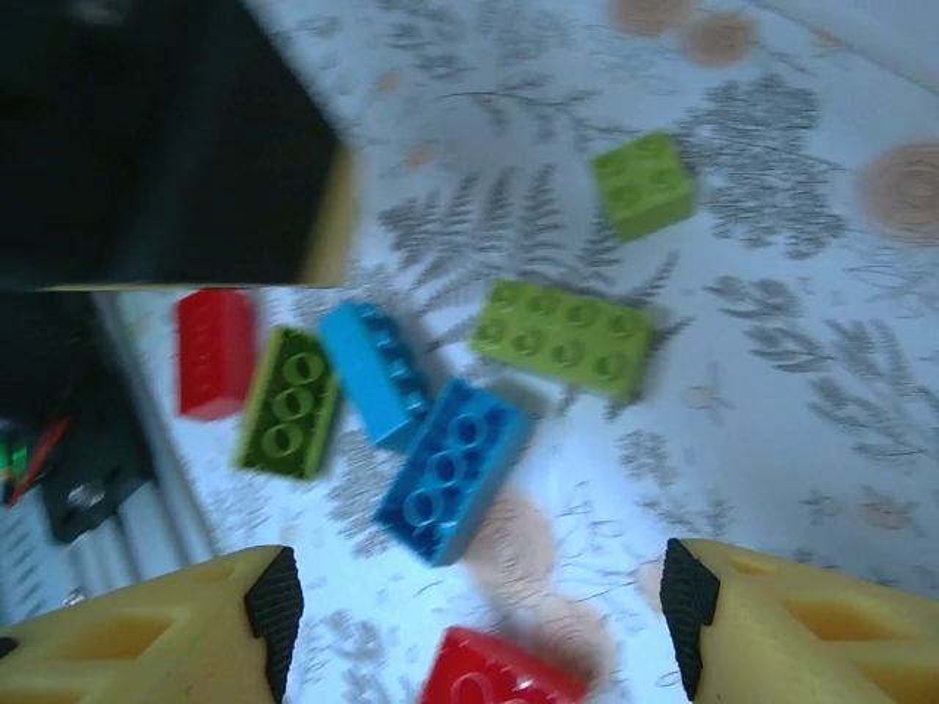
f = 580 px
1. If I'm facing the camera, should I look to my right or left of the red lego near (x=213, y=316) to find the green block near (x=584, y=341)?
Left.
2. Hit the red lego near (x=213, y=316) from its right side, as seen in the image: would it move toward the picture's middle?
No.
